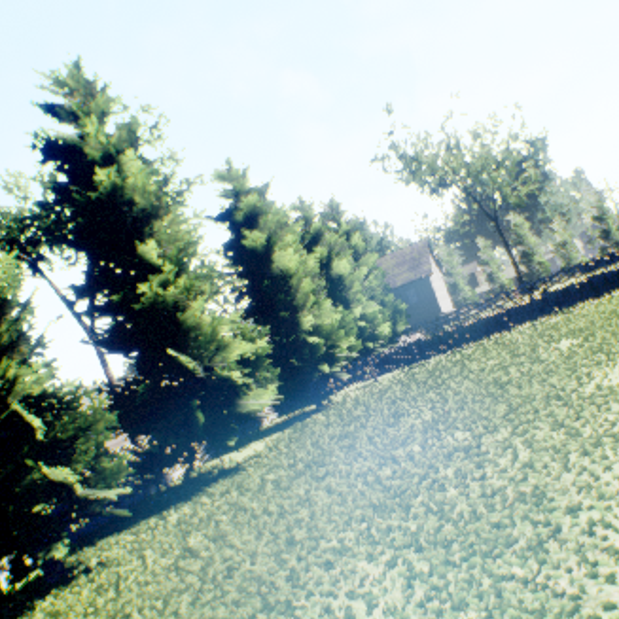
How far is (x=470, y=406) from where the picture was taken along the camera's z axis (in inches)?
563

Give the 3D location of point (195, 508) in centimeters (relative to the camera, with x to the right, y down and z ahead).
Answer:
(-268, 487, 1501)

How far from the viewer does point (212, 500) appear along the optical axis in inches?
602

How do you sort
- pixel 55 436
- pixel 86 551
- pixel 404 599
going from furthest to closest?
1. pixel 86 551
2. pixel 55 436
3. pixel 404 599

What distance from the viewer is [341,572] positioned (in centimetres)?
725

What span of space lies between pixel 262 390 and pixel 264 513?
8290 mm

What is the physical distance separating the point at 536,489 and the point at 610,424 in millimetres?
2148

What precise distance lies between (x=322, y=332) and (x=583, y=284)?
14.3 m

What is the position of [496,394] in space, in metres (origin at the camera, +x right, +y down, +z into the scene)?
(4.69, 2.15, 14.48)

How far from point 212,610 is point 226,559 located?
201cm

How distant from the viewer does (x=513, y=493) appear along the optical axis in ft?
24.7

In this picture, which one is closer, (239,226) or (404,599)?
(404,599)

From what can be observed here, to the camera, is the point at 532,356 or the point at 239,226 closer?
the point at 532,356

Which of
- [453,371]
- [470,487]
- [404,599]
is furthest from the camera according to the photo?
[453,371]

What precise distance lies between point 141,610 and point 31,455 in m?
5.54

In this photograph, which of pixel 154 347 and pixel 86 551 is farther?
pixel 154 347

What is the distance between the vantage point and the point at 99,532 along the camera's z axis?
59.0 feet

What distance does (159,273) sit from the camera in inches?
830

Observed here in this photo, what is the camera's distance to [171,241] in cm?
2139

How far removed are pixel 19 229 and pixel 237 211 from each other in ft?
52.4

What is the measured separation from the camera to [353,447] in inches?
597

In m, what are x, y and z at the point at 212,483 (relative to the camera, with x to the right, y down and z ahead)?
(-2.73, 5.14, 18.02)

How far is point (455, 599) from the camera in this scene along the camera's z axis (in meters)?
5.35
